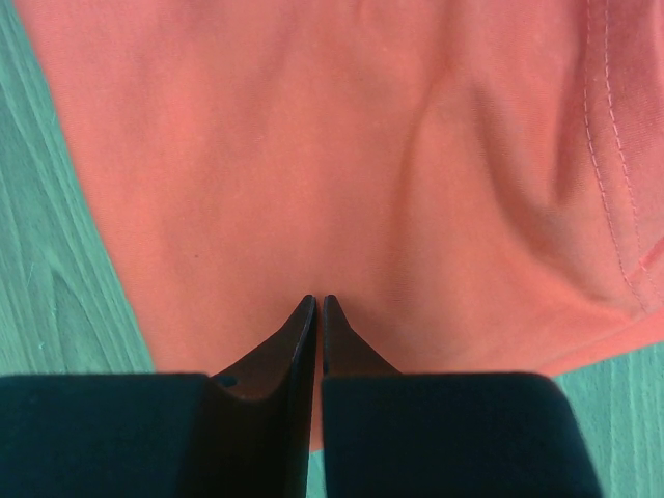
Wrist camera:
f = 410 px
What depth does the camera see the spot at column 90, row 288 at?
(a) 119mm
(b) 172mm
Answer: b
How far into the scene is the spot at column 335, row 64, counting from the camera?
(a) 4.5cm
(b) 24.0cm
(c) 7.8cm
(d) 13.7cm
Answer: d
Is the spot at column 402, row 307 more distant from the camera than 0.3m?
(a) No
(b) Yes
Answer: a
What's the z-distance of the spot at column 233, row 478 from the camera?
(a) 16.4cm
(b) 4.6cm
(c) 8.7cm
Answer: b
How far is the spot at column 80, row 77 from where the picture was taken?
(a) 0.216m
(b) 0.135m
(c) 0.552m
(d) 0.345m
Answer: b
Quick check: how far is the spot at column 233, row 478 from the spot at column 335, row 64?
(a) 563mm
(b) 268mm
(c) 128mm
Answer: c
